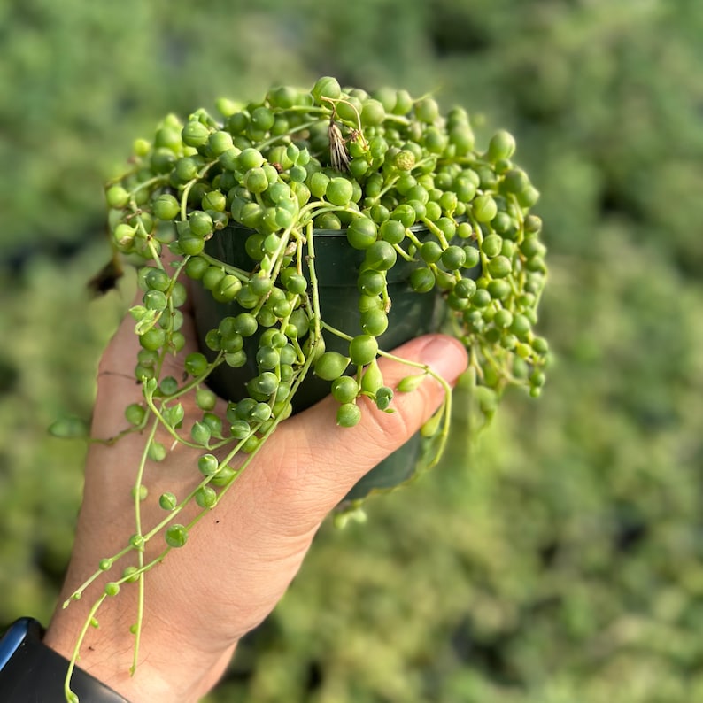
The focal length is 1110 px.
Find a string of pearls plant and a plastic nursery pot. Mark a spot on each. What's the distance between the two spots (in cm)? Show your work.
String of pearls plant: pixel (277, 298), depth ≈ 33.7 cm
Plastic nursery pot: pixel (336, 315), depth ≈ 36.7 cm
Offset across the image ≈ 1.8 cm
Depth offset = 36.7 - 33.7 = 3.0 cm
Total distance = √(offset across the image² + depth offset²) = √(1.8² + 3.0²) = 3.5 cm
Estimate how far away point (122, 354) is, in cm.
42.4
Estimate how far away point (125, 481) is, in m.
0.402
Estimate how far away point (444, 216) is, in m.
0.367
